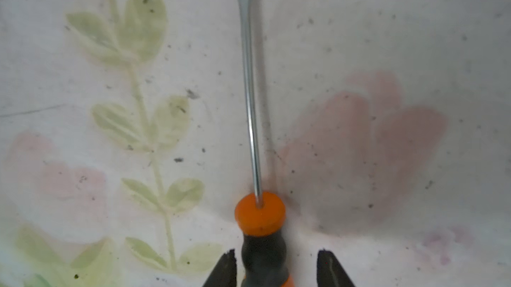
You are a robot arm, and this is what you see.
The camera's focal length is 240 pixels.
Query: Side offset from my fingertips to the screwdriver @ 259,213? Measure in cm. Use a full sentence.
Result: The horizontal offset in the image from the tool tip to the screwdriver @ 259,213 is 0.6 cm to the left.
